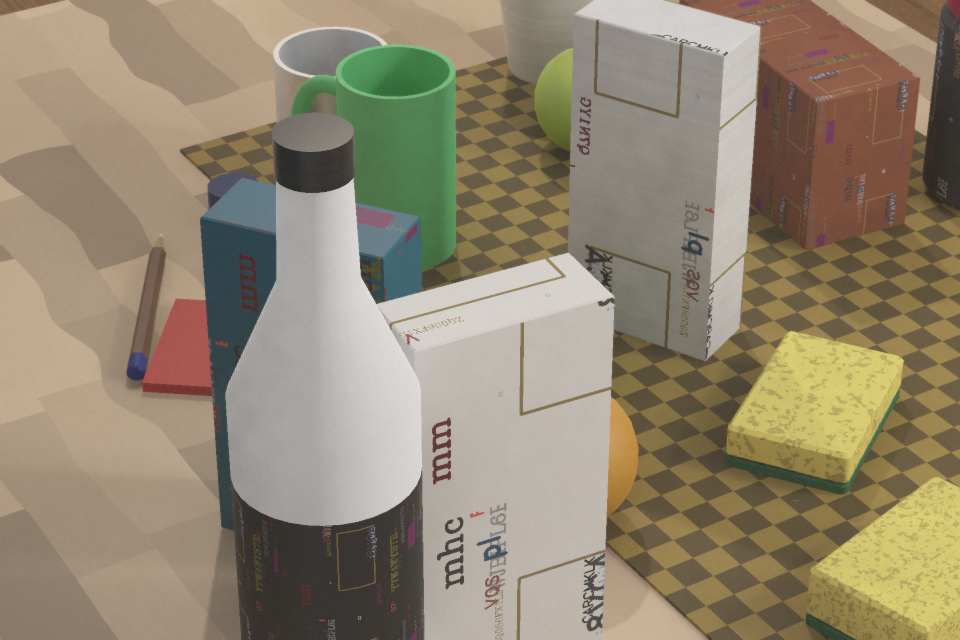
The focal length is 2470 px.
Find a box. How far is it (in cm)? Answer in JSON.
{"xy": [664, 166], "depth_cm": 126.3}
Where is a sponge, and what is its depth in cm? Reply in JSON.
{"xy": [814, 412], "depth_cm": 122.7}
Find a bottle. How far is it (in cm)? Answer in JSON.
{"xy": [324, 423], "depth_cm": 92.6}
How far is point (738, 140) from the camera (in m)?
1.257
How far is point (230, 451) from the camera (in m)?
0.962
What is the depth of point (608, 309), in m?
1.022
